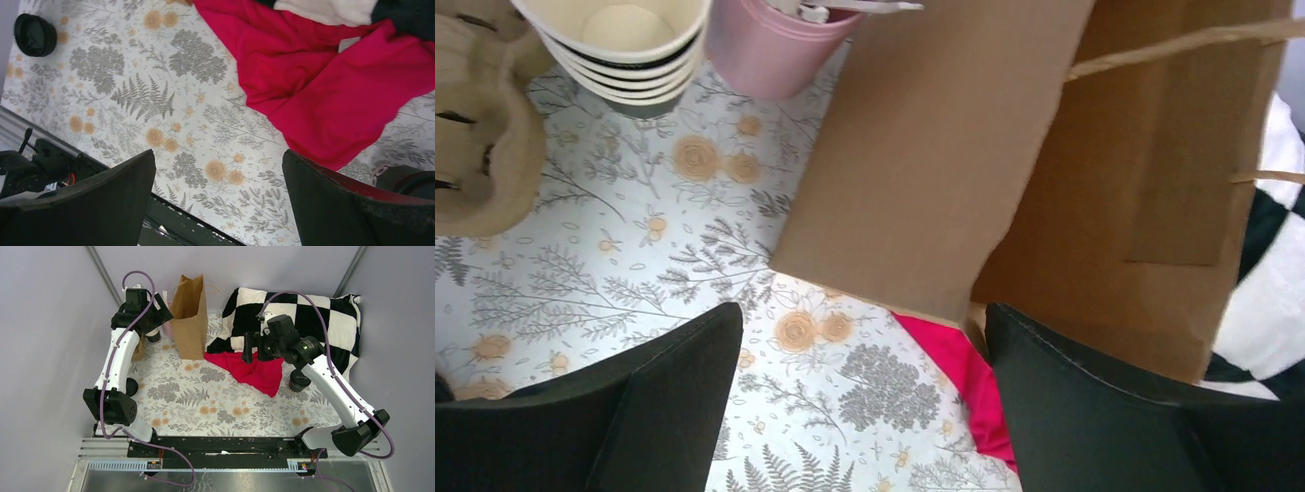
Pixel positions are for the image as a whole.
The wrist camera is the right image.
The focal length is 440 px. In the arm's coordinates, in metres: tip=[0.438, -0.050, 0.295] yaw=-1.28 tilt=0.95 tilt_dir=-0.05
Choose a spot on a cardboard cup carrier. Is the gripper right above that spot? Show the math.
Cardboard cup carrier: at (476, 134)
Going straight down, the gripper lands at: (738, 270)
Offset right in the picture ≈ -0.176 m
Offset up in the picture ≈ 0.095 m
Picture right, in the arm's axes = (cos(yaw), sin(yaw)) = (cos(-1.28), sin(-1.28)) = (0.287, -0.958)
Picture up, in the arm's axes = (-sin(yaw), cos(yaw)) = (0.958, 0.287)
Move = offset right × picture right + offset up × picture up = -0.176 × (0.287, -0.958) + 0.095 × (0.958, 0.287) = (0.040, 0.196) m
Goal = tip + move = (0.438, -0.050) + (0.040, 0.196) = (0.478, 0.146) m
Length of the move = √(0.040² + 0.196²) = 0.200 m
Lined up (within 0.02 m)? 0.200 ≥ 0.02, so no
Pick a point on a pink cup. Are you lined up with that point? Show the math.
Pink cup: at (767, 46)
Going straight down, the gripper lands at: (738, 270)
Offset right in the picture ≈ 0.001 m
Offset up in the picture ≈ 0.155 m
Picture right, in the arm's axes = (cos(yaw), sin(yaw)) = (cos(-1.28), sin(-1.28)) = (0.287, -0.958)
Picture up, in the arm's axes = (-sin(yaw), cos(yaw)) = (0.958, 0.287)
Move = offset right × picture right + offset up × picture up = 0.001 × (0.287, -0.958) + 0.155 × (0.958, 0.287) = (0.149, 0.044) m
Goal = tip + move = (0.438, -0.050) + (0.149, 0.044) = (0.587, -0.006) m
Length of the move = √(0.149² + 0.044²) = 0.155 m
Lined up (within 0.02 m)? 0.155 ≥ 0.02, so no
